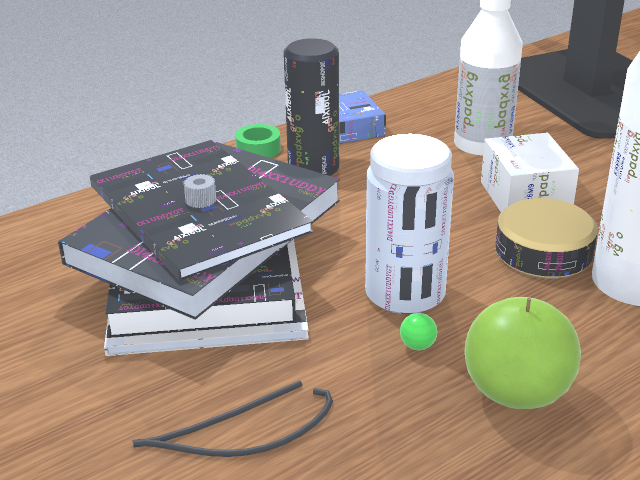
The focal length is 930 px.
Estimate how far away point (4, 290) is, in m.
0.796
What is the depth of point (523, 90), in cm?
111.4
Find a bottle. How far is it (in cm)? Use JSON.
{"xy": [487, 78], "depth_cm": 94.1}
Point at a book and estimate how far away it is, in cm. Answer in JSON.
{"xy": [198, 230], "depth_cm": 74.6}
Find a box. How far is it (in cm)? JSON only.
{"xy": [527, 169], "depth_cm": 85.9}
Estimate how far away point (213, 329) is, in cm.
73.2
